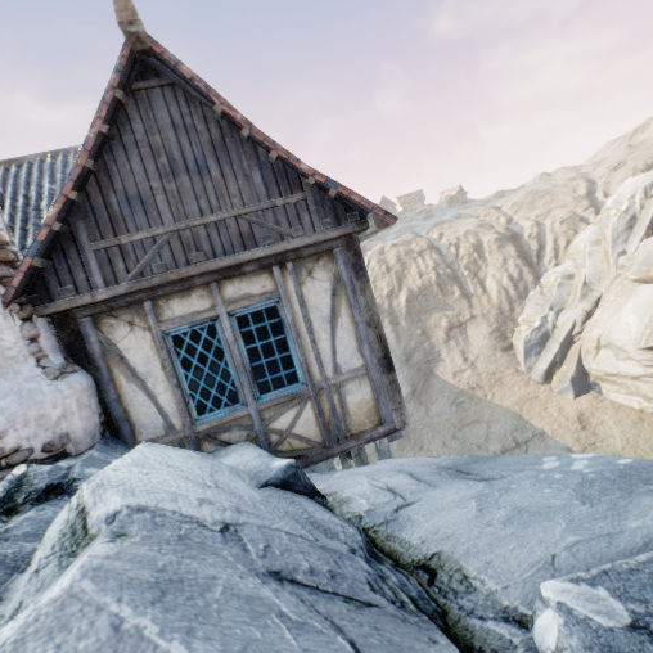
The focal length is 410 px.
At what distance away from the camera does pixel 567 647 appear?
2.02m

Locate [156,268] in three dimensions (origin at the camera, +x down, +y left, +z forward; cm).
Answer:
(-76, 215, 537)

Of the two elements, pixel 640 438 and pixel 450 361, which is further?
pixel 450 361

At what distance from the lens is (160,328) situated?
18.4 feet

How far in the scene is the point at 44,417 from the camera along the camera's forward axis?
4.84 m

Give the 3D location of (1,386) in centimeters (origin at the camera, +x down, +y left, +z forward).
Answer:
(63, 350, 476)

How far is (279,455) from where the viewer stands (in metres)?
6.00

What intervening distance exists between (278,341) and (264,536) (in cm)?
330

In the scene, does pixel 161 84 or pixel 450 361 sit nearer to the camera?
pixel 161 84

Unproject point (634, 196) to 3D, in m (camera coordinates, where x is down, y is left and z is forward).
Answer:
(-8.91, -21.01, 26.21)

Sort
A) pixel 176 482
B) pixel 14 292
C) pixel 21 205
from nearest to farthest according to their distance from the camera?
pixel 176 482, pixel 14 292, pixel 21 205

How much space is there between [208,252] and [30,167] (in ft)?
14.9

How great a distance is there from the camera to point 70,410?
16.6 ft

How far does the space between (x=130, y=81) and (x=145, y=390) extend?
12.9 feet

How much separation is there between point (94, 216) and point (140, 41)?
214 cm

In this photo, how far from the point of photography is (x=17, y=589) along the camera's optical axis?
256 cm

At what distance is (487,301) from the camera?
1352 inches

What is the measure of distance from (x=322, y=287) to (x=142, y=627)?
454 cm

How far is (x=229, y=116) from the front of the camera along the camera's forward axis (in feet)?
17.2

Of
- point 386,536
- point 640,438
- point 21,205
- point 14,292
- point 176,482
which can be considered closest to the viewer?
point 176,482

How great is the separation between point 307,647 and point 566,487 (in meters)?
2.78

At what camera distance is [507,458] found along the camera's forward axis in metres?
4.60

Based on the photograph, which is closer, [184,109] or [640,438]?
[184,109]
